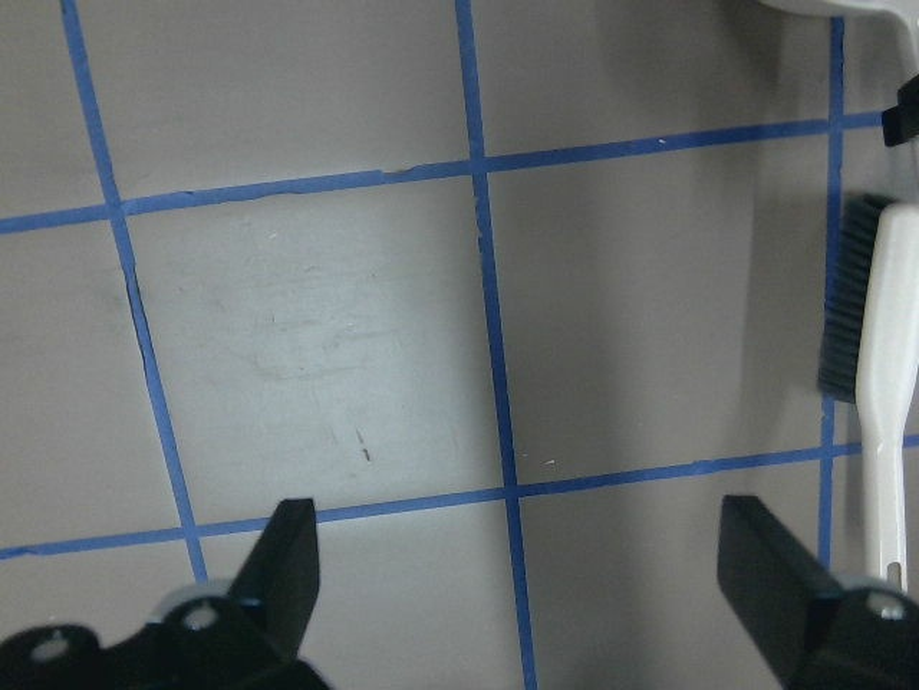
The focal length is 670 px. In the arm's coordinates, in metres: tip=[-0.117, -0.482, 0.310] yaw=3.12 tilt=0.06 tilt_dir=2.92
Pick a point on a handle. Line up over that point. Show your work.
Handle: pixel (888, 352)
Spot straight below the gripper: (472, 302)
Error right in the image ≈ 0.264 m
Error up in the image ≈ -0.031 m
Image right, in the arm's axes = (cos(yaw), sin(yaw)) = (cos(3.12), sin(3.12)) = (-1.000, 0.022)
Image up, in the arm's axes = (-sin(yaw), cos(yaw)) = (-0.022, -1.000)
Move = error right * image right + error up * image up = 0.264 * (-1.000, 0.022) + (-0.031) * (-0.022, -1.000) = (-0.263, 0.037) m
New position = tip + move = (-0.117, -0.482) + (-0.263, 0.037) = (-0.380, -0.445) m
Length of the move = sqrt((-0.263)^2 + 0.037^2) = 0.266 m
Lined up already (within 0.02 m)? 0.266 >= 0.02, so no
